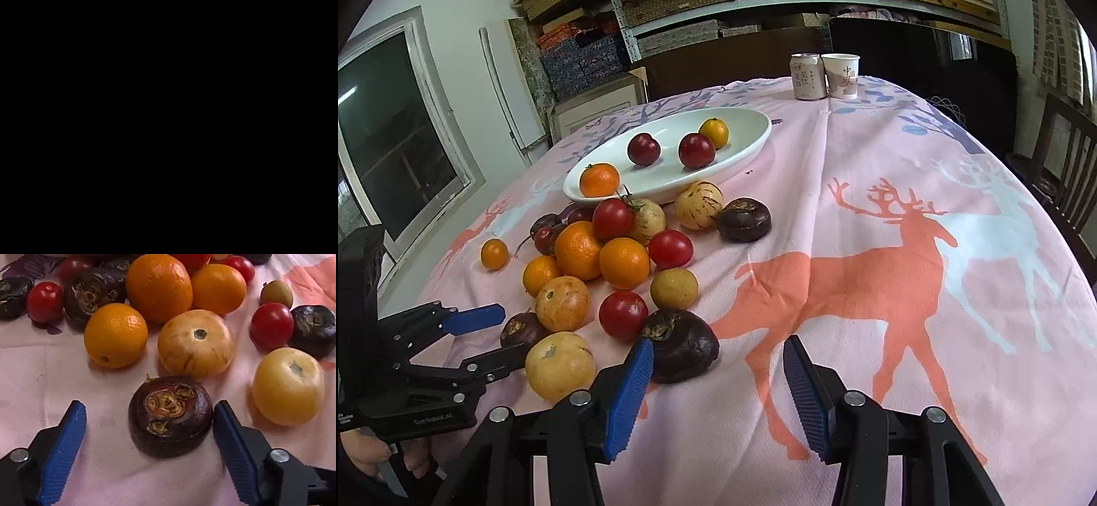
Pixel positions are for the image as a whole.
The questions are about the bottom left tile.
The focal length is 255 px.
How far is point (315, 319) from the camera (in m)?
0.153
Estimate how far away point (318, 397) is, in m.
0.103
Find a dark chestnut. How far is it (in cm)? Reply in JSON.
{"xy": [170, 421], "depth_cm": 11.0}
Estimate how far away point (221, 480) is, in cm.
10.0
